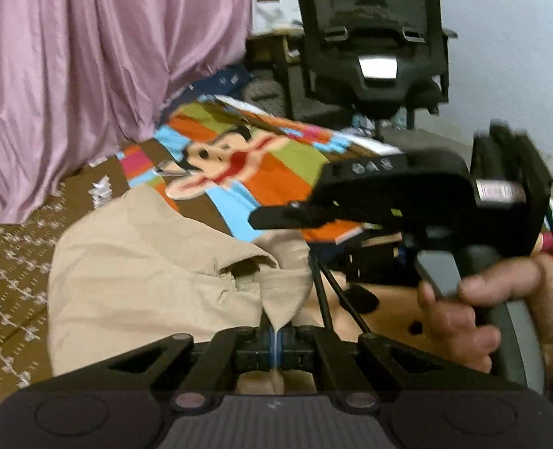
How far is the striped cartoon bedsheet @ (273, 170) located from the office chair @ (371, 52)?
Approx. 565mm.
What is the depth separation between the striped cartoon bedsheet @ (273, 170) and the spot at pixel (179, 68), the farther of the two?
Approx. 618mm.
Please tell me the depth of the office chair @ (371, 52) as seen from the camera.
Approx. 752mm.
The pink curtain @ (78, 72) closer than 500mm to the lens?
No.
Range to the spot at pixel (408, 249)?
Approx. 161mm.
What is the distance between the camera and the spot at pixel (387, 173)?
Approx. 135mm.
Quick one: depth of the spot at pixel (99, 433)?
Approx. 39mm.
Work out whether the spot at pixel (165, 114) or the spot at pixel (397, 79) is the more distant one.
The spot at pixel (165, 114).
